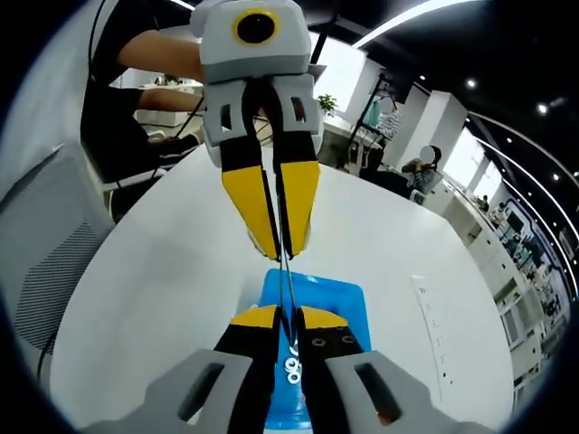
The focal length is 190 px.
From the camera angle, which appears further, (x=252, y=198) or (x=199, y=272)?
(x=199, y=272)

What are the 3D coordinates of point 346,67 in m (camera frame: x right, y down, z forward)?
(1.185, -3.271, 2.964)

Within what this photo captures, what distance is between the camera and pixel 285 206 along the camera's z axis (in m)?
0.094

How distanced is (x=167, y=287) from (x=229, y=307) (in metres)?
0.082

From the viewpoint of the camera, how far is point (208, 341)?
0.163 metres

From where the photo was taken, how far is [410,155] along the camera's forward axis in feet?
11.469

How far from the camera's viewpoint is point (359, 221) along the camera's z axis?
0.446m

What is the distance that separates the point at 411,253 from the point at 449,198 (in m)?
2.697

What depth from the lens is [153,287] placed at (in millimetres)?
181

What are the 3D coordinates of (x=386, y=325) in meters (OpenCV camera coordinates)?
(0.152, 0.164, 0.241)

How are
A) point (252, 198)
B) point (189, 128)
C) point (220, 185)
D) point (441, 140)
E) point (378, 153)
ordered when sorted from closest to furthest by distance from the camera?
1. point (252, 198)
2. point (220, 185)
3. point (378, 153)
4. point (189, 128)
5. point (441, 140)

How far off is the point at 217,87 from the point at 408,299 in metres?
0.417

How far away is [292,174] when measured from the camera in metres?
0.095

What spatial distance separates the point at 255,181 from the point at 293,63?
0.095m

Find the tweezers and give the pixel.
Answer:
[280, 227]

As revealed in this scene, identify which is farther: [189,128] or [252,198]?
[189,128]

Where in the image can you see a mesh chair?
(55, 272)

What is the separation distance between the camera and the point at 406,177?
1757 mm

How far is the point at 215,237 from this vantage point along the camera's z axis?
277 mm
